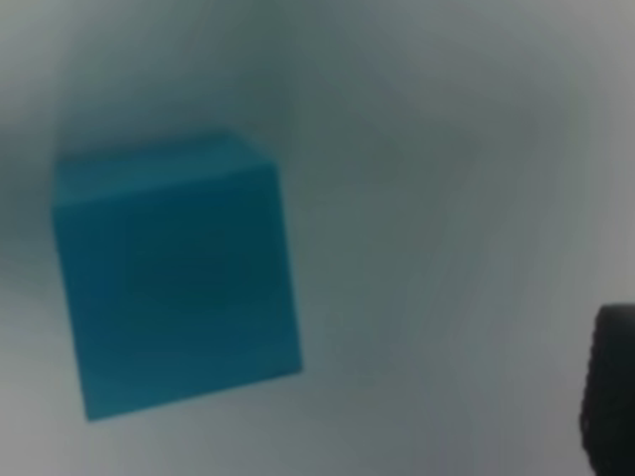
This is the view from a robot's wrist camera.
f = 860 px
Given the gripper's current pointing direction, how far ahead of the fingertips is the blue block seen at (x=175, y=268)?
about 3.3 cm
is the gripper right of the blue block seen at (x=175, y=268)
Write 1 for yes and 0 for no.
1
